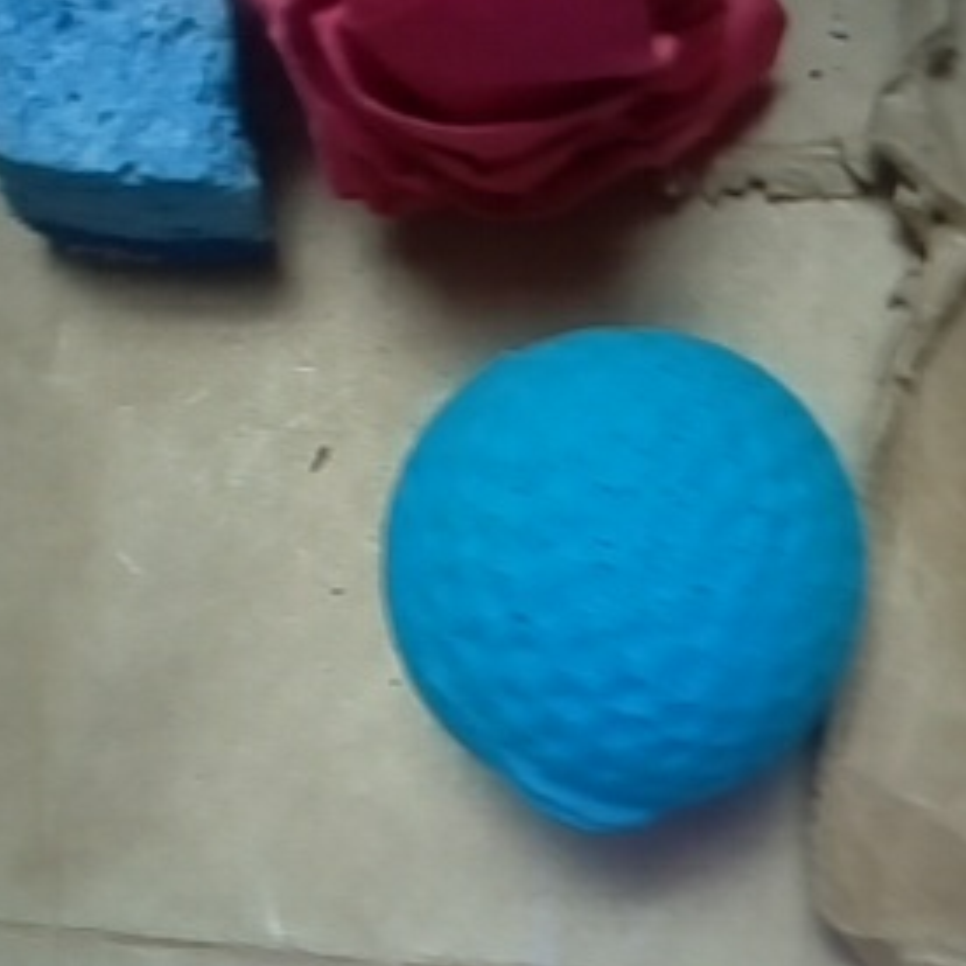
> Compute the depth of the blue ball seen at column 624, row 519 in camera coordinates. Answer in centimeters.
8.3 centimeters, roughly.
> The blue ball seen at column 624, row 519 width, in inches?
That'd be about 1.5 inches.
